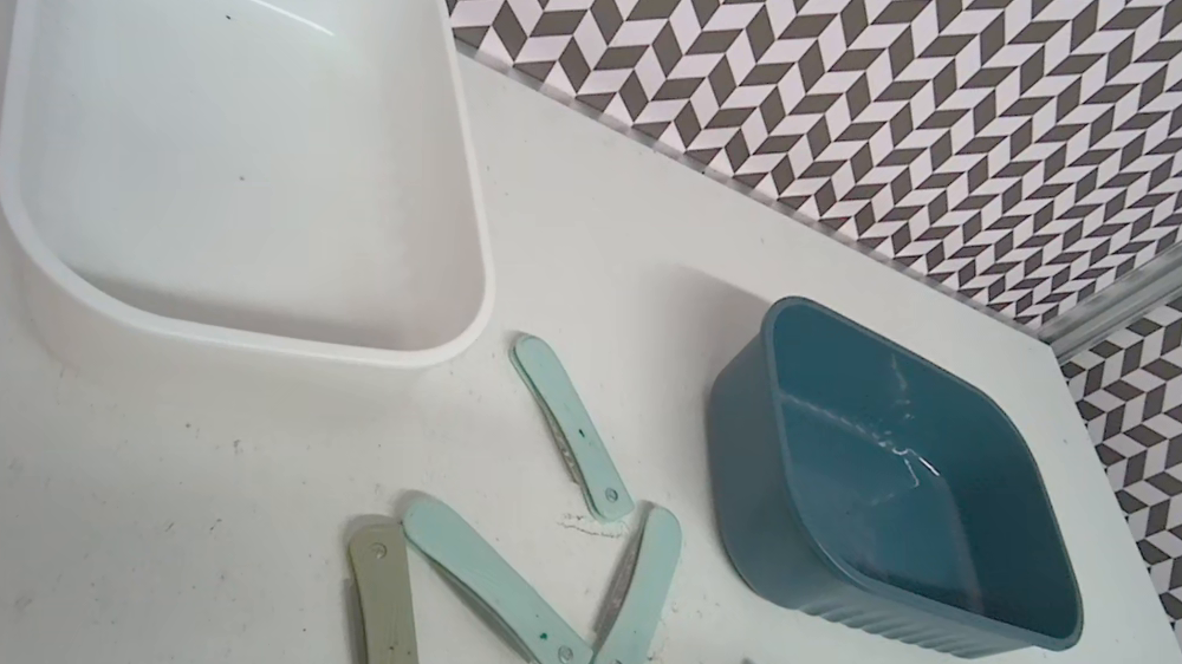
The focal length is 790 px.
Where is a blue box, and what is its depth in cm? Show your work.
Pixel: (888, 522)
Edge pixels: (708, 407), (1080, 601)
Size in pixels = √((1080 − 708)² + (601 − 407)²) = 420 px
Actual size ≈ 26.4 cm
Depth = focal length × actual size / size in pixels = 790 × 26.4 / 420 = 49.7 cm
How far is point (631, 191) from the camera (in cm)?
52.8
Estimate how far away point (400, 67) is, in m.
0.407
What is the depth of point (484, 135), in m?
0.467
